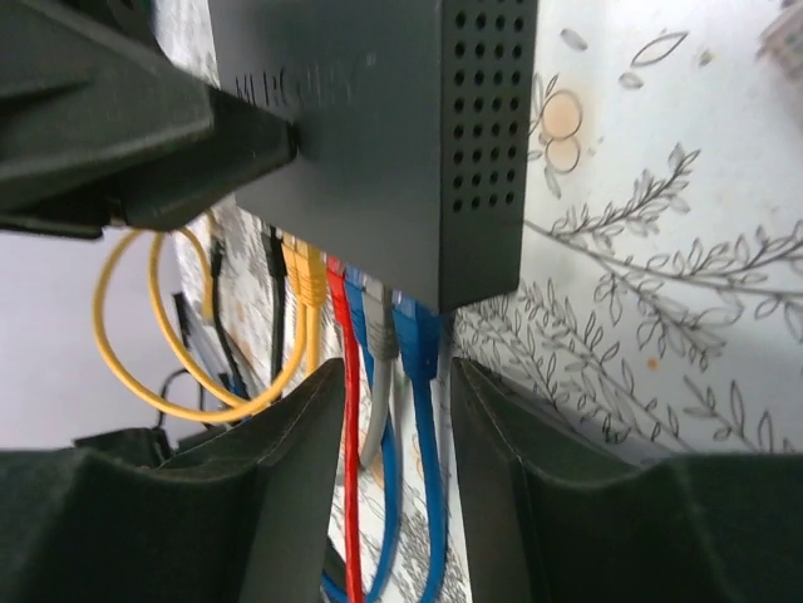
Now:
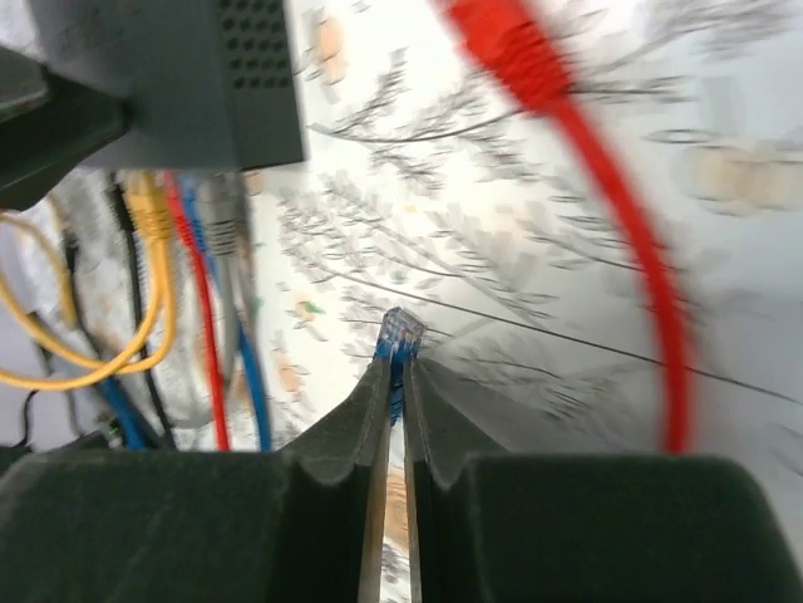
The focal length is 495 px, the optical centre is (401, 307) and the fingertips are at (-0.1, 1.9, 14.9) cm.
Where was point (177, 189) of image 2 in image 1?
[343, 268]
